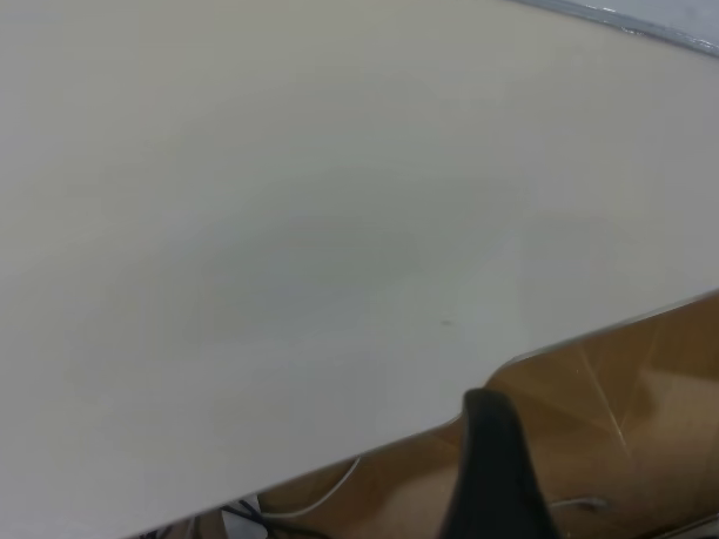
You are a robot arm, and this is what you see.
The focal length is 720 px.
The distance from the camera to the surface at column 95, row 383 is 0.44 metres.
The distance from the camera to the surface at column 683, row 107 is 0.48 metres.
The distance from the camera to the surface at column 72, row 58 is 0.51 metres.
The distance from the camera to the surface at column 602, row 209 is 0.46 metres.
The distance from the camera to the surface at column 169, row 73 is 0.51 metres.
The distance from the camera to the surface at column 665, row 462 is 1.12 metres.
